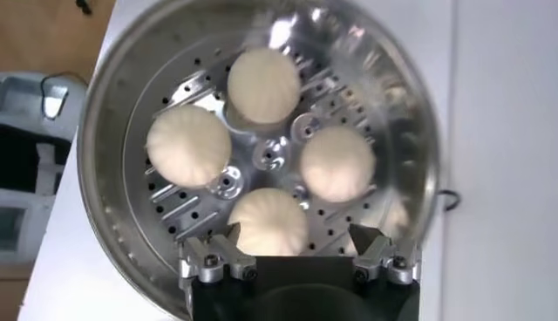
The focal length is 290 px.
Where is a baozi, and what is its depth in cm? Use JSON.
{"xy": [338, 164], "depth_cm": 27.0}
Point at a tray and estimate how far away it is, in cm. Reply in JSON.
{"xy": [272, 156], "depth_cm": 30.5}
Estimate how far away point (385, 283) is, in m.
0.15
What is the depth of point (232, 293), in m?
0.14
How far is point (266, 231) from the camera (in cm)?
25.5
